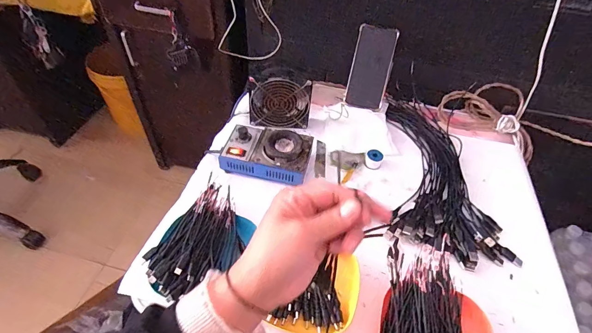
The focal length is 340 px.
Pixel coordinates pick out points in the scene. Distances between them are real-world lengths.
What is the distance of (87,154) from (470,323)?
52.48 inches

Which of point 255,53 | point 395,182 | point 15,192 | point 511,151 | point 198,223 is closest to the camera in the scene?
point 198,223

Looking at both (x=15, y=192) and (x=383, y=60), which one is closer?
(x=383, y=60)

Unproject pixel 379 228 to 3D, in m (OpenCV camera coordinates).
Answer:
(0.134, 0.098, 0.537)

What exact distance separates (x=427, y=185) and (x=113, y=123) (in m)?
1.178

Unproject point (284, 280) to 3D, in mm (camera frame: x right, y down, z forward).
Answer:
(-9, 92, 273)

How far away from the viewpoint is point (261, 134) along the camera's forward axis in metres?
0.612

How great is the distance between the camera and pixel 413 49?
0.728 meters

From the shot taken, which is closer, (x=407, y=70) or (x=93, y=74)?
(x=407, y=70)

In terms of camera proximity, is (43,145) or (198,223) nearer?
(198,223)

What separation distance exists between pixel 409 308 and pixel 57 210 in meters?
1.240

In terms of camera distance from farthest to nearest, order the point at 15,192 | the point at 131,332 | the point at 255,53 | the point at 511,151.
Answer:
the point at 15,192 → the point at 255,53 → the point at 511,151 → the point at 131,332

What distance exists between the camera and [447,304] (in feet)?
1.421

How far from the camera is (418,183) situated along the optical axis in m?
0.604

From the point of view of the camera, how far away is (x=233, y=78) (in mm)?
919

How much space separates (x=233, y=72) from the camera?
90.0 cm

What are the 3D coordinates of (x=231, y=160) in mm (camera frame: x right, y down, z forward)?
(-111, -10, 578)

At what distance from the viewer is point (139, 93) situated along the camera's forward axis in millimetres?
1047

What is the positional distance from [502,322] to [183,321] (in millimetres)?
417

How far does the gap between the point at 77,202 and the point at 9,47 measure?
54.5cm

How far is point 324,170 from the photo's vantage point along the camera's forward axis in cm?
63.3

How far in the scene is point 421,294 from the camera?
42.6 cm

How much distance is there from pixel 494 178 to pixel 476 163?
0.041m
